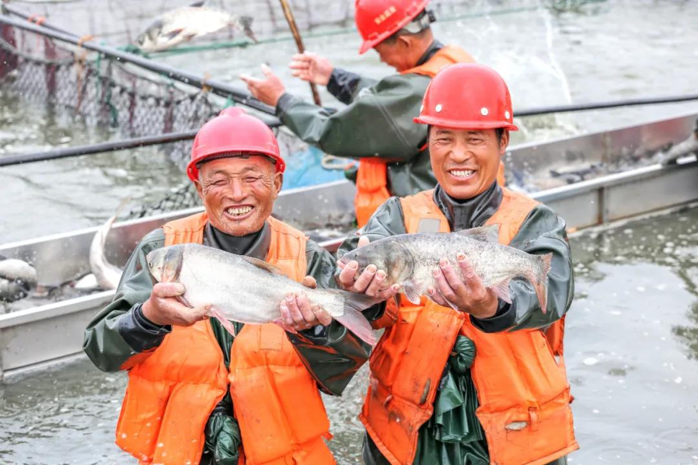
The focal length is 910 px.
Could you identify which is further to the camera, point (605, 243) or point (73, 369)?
point (605, 243)

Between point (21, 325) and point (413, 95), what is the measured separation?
284 cm

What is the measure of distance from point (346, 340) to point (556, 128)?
10376 mm

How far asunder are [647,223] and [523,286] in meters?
5.91

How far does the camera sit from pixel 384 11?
201 inches

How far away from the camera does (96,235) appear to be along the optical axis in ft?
22.5

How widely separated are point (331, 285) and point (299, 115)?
106 inches

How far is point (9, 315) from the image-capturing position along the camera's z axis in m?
5.67

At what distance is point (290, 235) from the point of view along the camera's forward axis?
3.36 metres

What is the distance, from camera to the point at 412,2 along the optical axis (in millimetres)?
5109

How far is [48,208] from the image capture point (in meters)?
9.98

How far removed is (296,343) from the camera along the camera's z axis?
3062mm

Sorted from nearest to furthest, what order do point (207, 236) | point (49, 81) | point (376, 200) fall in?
point (207, 236) → point (376, 200) → point (49, 81)

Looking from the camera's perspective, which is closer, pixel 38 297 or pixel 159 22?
pixel 38 297

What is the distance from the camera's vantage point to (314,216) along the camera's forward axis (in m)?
8.05

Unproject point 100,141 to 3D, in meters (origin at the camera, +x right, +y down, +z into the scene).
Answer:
(-3.19, -1.18, 11.66)

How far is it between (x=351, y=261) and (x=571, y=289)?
804 millimetres

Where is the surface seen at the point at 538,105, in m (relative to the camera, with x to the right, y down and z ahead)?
(3.07, -2.07, 14.76)

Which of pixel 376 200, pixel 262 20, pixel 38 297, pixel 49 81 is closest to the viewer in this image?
pixel 376 200

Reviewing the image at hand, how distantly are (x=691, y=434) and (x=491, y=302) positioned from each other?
2.84 metres

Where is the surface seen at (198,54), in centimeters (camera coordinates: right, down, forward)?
(-285, -336, 1714)

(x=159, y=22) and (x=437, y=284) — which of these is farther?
(x=159, y=22)

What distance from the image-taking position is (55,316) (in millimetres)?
5828
